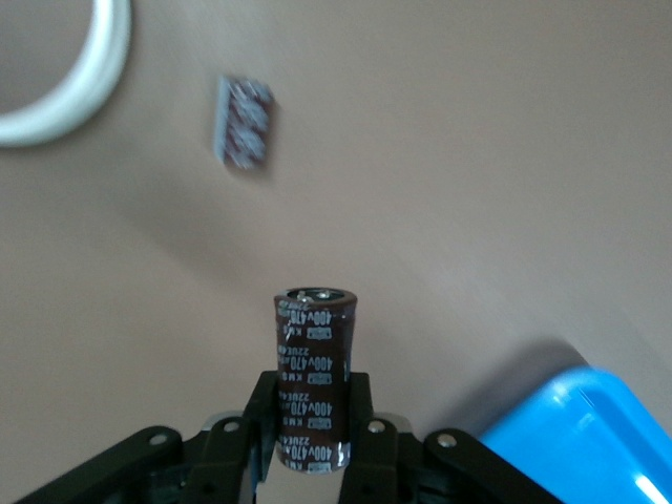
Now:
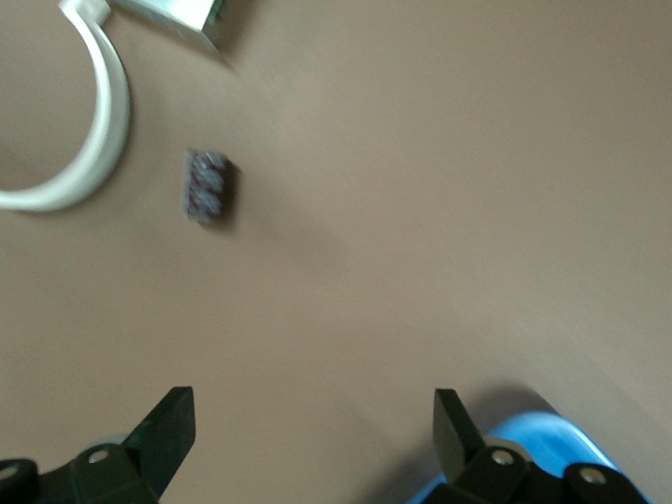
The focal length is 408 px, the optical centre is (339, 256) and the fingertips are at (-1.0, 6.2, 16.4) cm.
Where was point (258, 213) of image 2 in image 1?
[298, 155]
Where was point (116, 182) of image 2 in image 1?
[112, 112]
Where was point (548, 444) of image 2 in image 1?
[589, 396]
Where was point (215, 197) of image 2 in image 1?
[257, 137]
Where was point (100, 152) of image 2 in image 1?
[97, 73]
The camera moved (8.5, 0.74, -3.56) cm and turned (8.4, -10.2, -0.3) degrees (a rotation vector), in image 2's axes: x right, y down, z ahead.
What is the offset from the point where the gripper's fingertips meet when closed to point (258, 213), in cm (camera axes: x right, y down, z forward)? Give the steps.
Match in image 1: (298, 155)
Lens distortion: small
Without the rotation = (298, 155) rotated by (-8.4, 10.2, 0.3) degrees = (371, 217)
Parallax in x = 371 - 258 = 113 px
Pixels from centre = 371 - 339 = 32 px
Depth = (focal length * move right - pixels from centre * move ahead) / parallax = (408 * 8.5 - 32 * (-3.56)) / 113 = (3468 - (-113.92)) / 113 = 3581.92 / 113 = 31.7 cm
Right of the camera = (x - centre x) * depth / focal length = (258 - 339) * 31.7 / 408 = -6.3 cm
Down from the camera = (y - centre y) * depth / focal length = (213 - 256) * 31.7 / 408 = -3.3 cm
From the fingertips = (right, down, depth) - fingertips = (-6.3, -3.3, 31.7) - (-1.0, 6.2, 16.4) = (-5.3, -9.5, 15.3) cm
Between the fingers? no
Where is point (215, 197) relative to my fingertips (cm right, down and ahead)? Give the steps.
Match in image 1: (257, 137)
Lens distortion: small
Without the rotation = (257, 137) rotated by (-8.4, 10.2, 0.3) degrees = (333, 201)
Parallax in x = 333 - 215 = 118 px
Pixels from centre = 333 - 339 = -6 px
Depth = (focal length * move right - pixels from centre * move ahead) / parallax = (408 * 8.5 - (-6) * (-3.56)) / 118 = (3468 - 21.36) / 118 = 3446.64 / 118 = 29.2 cm
Right of the camera = (x - centre x) * depth / focal length = (215 - 339) * 29.2 / 408 = -8.9 cm
Down from the camera = (y - centre y) * depth / focal length = (197 - 256) * 29.2 / 408 = -4.2 cm
From the fingertips = (right, down, depth) - fingertips = (-8.9, -4.2, 29.2) - (-1.0, 6.2, 16.4) = (-7.9, -10.4, 12.8) cm
Between the fingers? no
